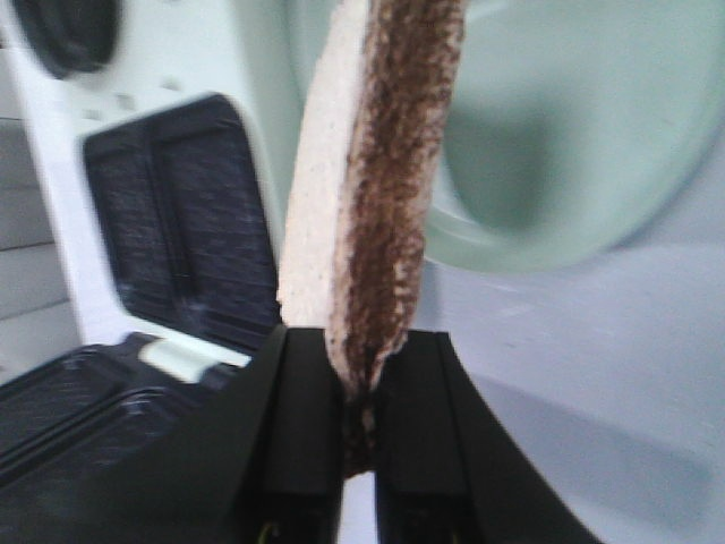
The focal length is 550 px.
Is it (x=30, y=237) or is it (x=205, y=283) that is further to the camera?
(x=30, y=237)

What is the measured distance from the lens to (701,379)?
0.200 m

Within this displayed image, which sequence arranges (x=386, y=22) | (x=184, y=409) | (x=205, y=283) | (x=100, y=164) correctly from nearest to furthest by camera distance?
(x=386, y=22), (x=184, y=409), (x=205, y=283), (x=100, y=164)

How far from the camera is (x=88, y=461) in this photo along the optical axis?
0.292 meters

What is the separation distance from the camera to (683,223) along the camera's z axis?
0.189 m

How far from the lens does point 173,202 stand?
0.346 m

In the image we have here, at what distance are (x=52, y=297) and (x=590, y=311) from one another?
1.184m

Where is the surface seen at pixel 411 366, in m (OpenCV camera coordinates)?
(0.009, 0.021, 0.099)

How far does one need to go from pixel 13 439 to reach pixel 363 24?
350mm

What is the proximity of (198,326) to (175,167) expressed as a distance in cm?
10.3

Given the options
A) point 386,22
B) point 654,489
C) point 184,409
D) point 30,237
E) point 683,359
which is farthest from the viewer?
point 30,237

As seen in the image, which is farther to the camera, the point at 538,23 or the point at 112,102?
the point at 112,102

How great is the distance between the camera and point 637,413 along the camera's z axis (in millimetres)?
220

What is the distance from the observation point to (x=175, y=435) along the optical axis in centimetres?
7.7

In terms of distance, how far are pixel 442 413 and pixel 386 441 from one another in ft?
0.036

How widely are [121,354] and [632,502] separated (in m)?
0.344

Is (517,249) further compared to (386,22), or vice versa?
(517,249)

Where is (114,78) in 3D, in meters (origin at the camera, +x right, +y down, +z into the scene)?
(-0.158, -0.107, 0.356)

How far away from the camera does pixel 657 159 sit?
0.187 m

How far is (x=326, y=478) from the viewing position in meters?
0.076

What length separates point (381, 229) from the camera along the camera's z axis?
9.4 cm

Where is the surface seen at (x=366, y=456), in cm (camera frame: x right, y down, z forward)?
(0.1, 3.8, 10.0)

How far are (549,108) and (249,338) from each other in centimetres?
20.2
